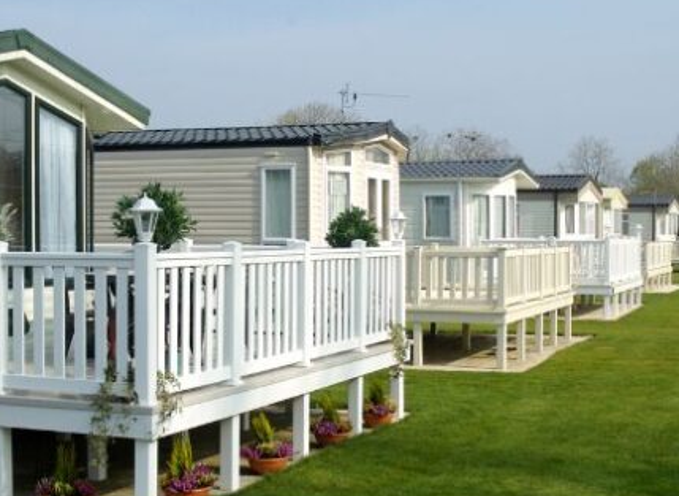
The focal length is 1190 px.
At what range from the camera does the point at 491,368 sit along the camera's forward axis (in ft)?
45.4

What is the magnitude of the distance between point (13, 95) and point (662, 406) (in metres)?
6.22

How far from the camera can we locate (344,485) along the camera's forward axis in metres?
7.44

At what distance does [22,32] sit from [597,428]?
5.36m

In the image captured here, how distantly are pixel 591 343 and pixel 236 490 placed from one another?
10357 mm

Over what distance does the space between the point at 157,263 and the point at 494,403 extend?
5.43 m

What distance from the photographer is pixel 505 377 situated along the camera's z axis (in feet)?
42.5

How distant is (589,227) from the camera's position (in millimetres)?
35100

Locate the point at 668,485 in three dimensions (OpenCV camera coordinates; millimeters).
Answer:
(2028, 1463, 7381)

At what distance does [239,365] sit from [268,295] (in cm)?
60

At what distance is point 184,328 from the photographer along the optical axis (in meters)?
6.62

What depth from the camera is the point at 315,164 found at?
57.7 ft

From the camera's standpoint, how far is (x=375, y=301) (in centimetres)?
996

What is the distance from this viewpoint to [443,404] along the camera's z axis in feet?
36.1

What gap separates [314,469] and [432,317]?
621 centimetres

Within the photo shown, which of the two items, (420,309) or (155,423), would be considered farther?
(420,309)

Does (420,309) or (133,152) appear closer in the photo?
(420,309)

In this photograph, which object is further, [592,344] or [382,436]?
[592,344]

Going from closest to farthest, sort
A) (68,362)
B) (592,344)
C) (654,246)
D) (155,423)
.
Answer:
(155,423), (68,362), (592,344), (654,246)

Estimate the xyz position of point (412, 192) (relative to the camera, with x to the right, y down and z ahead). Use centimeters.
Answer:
(158, -120, 2585)

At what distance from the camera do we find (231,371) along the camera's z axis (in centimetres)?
727

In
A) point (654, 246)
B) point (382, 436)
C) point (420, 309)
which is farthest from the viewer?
point (654, 246)

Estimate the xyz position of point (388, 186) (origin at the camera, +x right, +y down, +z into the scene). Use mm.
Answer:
(841, -1059, 20454)
